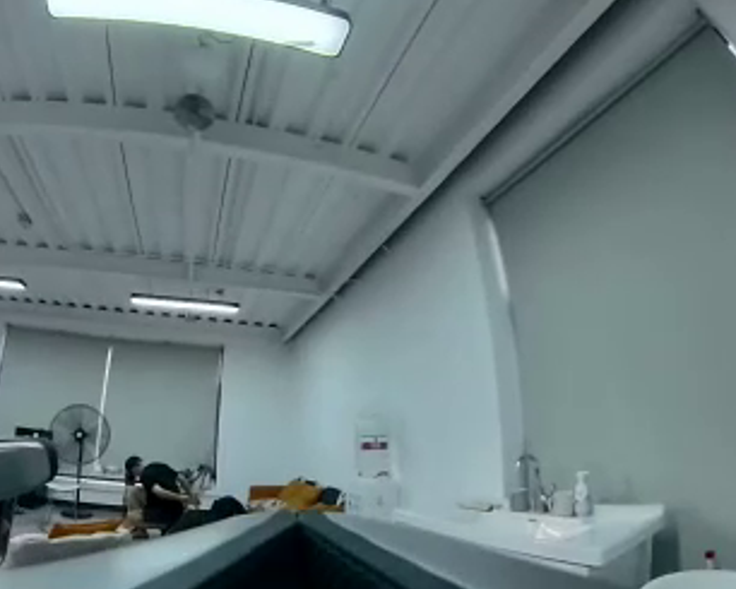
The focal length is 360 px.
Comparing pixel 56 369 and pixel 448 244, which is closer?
pixel 448 244

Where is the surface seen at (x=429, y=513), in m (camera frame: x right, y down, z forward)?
(0.453, 1.432, 2.177)

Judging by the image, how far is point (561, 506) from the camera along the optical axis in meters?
1.339

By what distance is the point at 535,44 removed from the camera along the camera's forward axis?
5.410 feet

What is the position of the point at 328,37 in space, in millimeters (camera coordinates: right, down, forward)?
(-125, -1069, 1345)

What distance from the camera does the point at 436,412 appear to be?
2.352m

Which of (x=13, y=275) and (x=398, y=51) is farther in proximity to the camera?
(x=13, y=275)

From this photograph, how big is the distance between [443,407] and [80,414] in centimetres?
461.7

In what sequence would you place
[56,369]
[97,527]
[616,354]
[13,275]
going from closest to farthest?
[616,354], [97,527], [13,275], [56,369]

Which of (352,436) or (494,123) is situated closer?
(494,123)

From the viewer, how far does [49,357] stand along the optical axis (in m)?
3.820

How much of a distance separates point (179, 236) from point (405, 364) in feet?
7.921

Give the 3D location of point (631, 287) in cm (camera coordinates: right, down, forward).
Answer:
(120.4, -5.1, 153.4)

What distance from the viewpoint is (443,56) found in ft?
5.994

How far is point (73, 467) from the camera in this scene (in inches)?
134.92

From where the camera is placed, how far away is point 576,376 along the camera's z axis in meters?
1.717

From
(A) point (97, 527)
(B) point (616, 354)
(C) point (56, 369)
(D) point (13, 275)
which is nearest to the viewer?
(B) point (616, 354)

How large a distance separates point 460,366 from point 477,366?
14.9 cm

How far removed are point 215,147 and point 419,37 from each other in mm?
1297

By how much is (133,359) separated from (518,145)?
5.108 m

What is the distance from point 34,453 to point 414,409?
102.40 inches

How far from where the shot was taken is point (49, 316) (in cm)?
398.8

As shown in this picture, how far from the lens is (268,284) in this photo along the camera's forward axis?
3895mm
